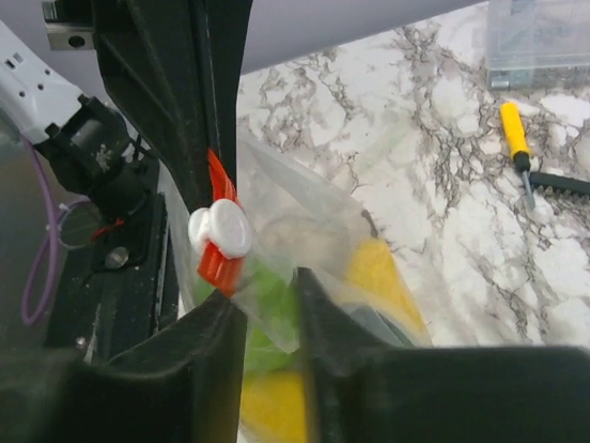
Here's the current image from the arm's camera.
pixel (37,288) camera distance: 0.49 metres.
farther from viewpoint pixel (29,281) vs pixel (189,413): Pixel (29,281).
nearer to lens (pixel (361,368) / pixel (365,23)): Pixel (361,368).
distance camera to pixel (37,63): 0.40 metres.
pixel (515,111) depth (from camera): 0.45 metres.
measured distance pixel (361,368) to pixel (189,413): 0.04 metres.
